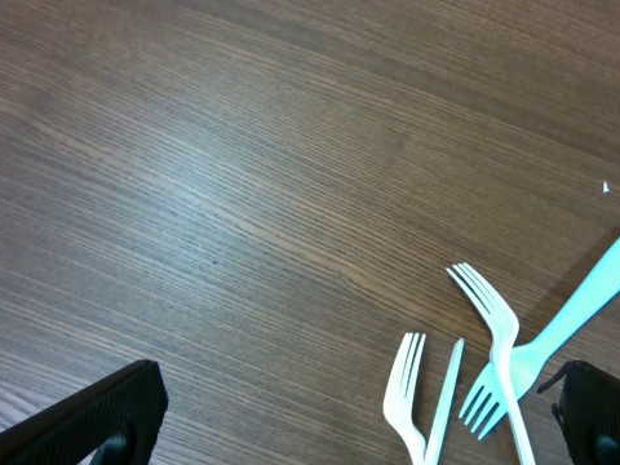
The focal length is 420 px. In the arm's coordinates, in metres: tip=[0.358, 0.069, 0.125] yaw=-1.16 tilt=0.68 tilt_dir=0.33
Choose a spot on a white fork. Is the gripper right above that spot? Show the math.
White fork: at (399, 394)
Going straight down, the gripper lands at: (345, 350)
Error right in the picture ≈ 0.030 m
Error up in the picture ≈ -0.023 m
Picture right, in the arm's axes = (cos(yaw), sin(yaw)) = (cos(-1.16), sin(-1.16)) = (0.399, -0.917)
Picture up, in the arm's axes = (-sin(yaw), cos(yaw)) = (0.917, 0.399)
Move = error right × picture right + error up × picture up = 0.030 × (0.399, -0.917) + (-0.023) × (0.917, 0.399) = (-0.009, -0.037) m
Target = tip + move = (0.358, 0.069) + (-0.009, -0.037) = (0.349, 0.032) m
Length of the move = √((-0.009)² + (-0.037)²) = 0.038 m
Lined up (within 0.02 m)? 0.038 ≥ 0.02, so no
